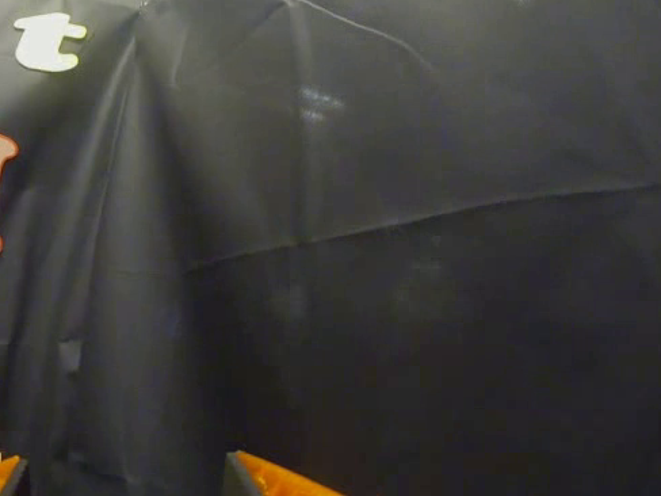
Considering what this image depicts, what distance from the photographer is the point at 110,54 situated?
61.9 centimetres

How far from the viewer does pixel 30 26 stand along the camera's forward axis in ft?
1.755

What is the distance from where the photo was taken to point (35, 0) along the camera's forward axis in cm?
53.4

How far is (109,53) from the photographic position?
618 mm
